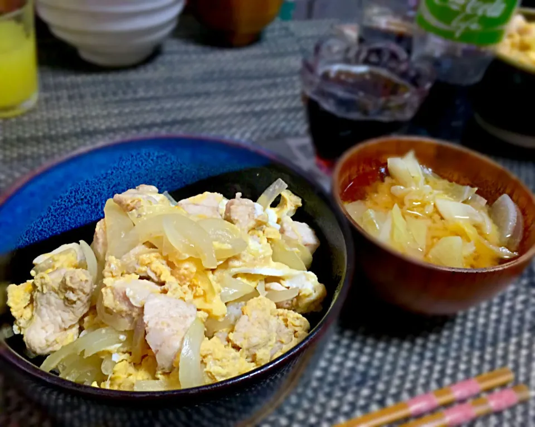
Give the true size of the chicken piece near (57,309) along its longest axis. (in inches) 1.4
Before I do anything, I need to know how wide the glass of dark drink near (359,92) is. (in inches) 3.0
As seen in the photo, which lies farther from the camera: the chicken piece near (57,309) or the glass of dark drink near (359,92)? glass of dark drink
